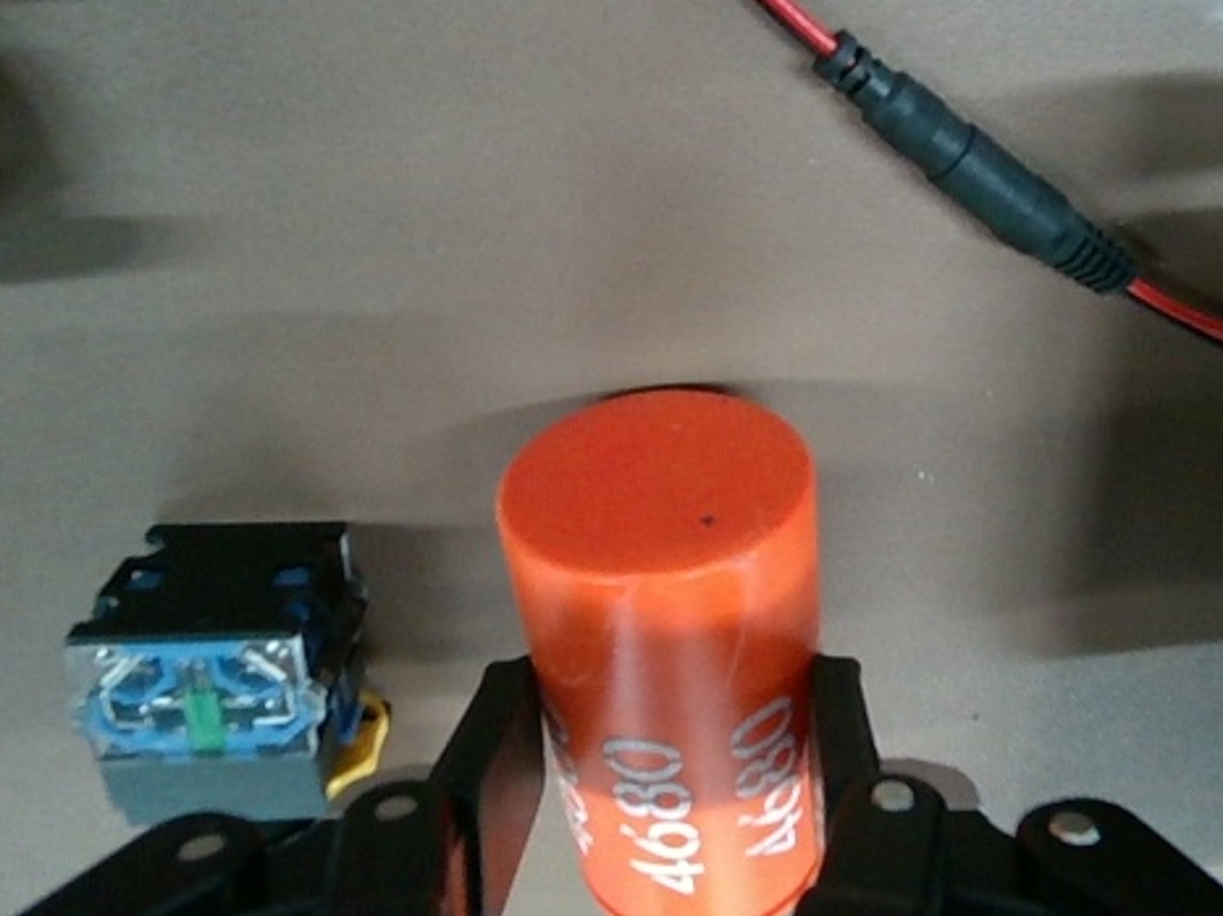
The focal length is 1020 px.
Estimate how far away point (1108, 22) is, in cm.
14.7
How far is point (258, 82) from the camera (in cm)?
14.0
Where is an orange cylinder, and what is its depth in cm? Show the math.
Position in the image: (657, 515)
Edges: (536, 671), (809, 662)
Span in pixels = sqrt((809 - 536)**2 + (671 - 662)**2) = 273 px
Actual span ~ 4.0 cm
Distance = focal length * actual span / span in pixels = 1020 * 4.0 / 273 = 14.9 cm
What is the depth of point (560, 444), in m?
0.15
